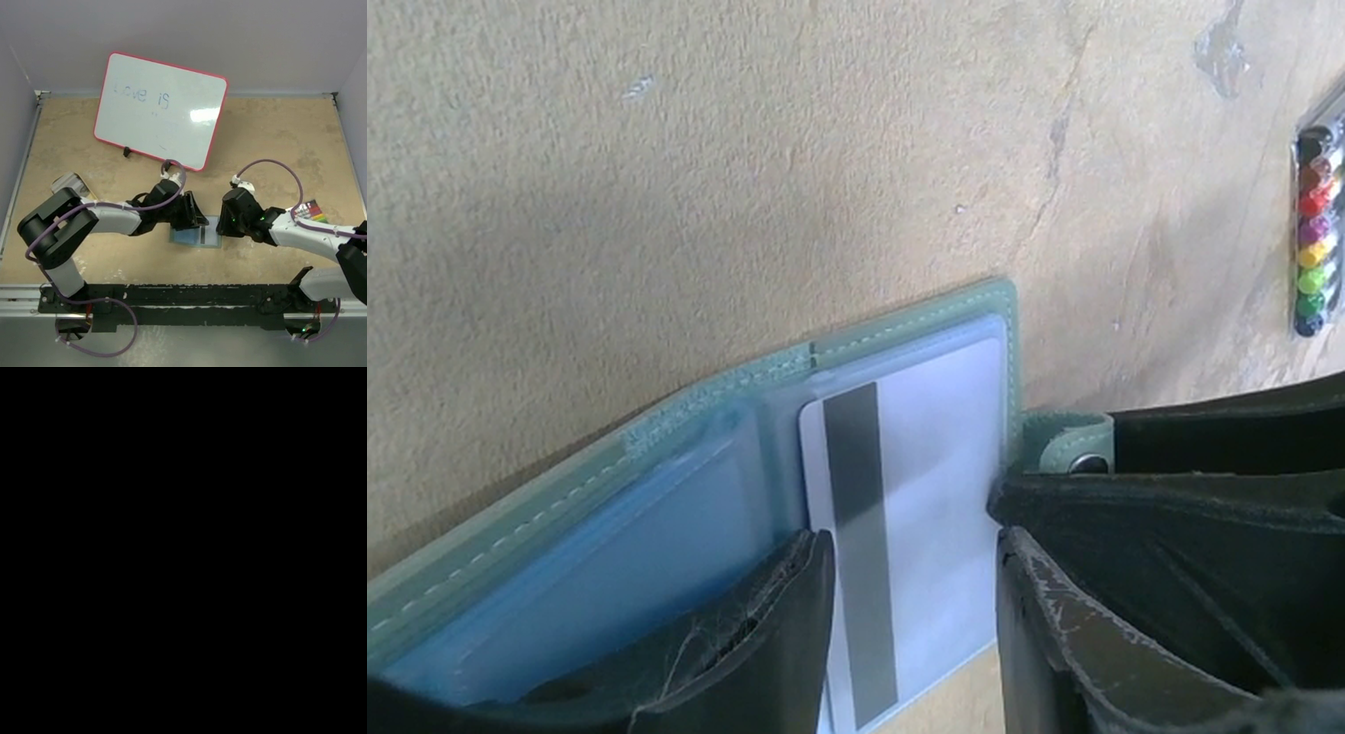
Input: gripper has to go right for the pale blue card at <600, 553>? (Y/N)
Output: N
